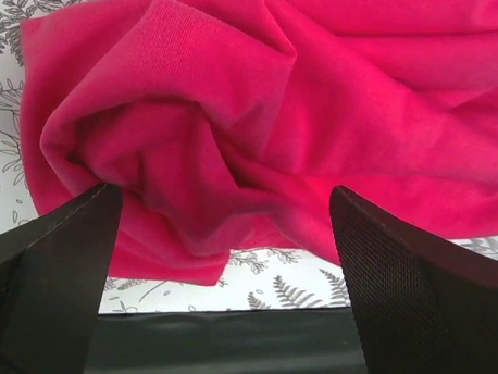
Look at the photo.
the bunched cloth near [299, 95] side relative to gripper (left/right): Right.
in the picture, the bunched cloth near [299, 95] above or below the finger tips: Above.
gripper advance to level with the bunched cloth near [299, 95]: 3.0 centimetres.
